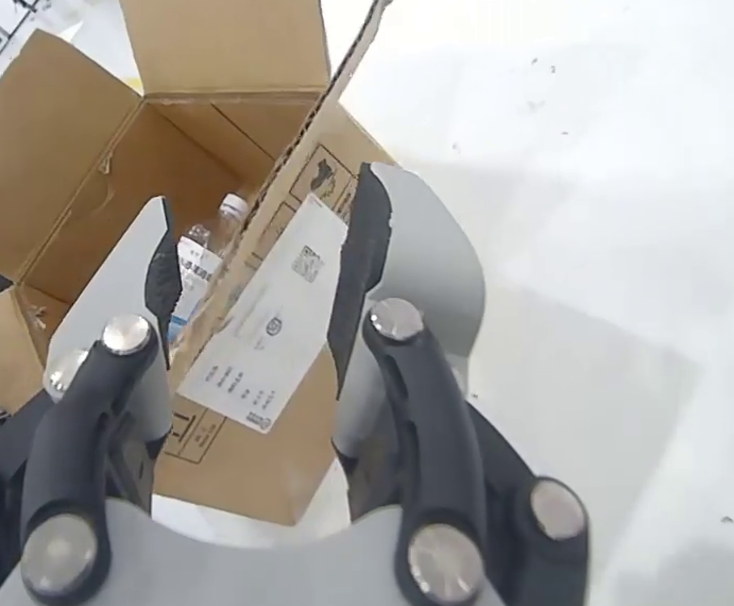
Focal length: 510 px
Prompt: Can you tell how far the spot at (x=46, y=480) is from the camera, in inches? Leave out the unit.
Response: 2.4

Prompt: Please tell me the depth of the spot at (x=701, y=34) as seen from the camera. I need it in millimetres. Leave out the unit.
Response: 332

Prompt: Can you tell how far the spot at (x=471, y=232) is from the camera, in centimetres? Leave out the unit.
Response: 37.4

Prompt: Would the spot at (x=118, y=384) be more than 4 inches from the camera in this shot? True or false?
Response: False.

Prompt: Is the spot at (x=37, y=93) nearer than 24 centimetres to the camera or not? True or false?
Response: False.

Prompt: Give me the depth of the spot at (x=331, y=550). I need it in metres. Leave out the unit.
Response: 0.062

